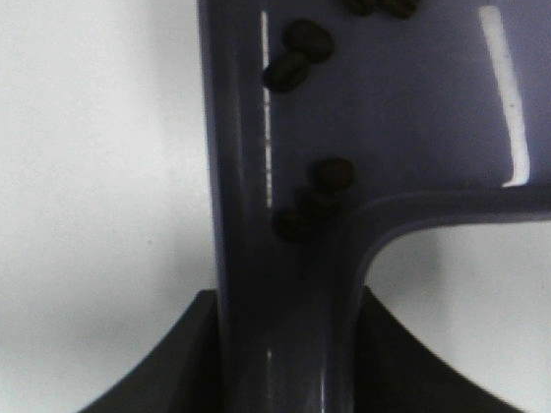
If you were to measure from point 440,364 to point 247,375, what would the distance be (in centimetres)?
5.7

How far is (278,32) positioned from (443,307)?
0.273 feet

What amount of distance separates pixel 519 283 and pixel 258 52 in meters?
0.091

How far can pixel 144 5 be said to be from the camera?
0.372ft

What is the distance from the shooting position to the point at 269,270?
0.406 feet

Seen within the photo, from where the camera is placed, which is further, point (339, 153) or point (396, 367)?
point (339, 153)

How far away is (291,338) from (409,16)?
0.084 metres

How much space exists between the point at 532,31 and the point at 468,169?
0.036 metres

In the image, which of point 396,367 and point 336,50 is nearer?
point 396,367

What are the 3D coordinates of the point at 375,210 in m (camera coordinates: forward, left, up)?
(0.123, -0.025, -0.001)

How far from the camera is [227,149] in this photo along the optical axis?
0.118 meters

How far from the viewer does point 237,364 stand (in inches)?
4.91

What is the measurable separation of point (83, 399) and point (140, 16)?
10.2cm

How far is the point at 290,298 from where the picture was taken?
0.411ft

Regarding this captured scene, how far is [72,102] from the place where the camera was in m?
0.119

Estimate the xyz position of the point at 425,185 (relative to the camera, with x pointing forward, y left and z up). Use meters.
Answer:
(0.123, -0.038, 0.005)

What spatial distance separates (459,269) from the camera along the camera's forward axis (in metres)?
0.129

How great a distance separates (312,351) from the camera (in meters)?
0.127

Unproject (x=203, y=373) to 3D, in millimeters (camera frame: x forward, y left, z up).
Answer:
(95, 14, -32)

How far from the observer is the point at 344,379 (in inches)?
4.88
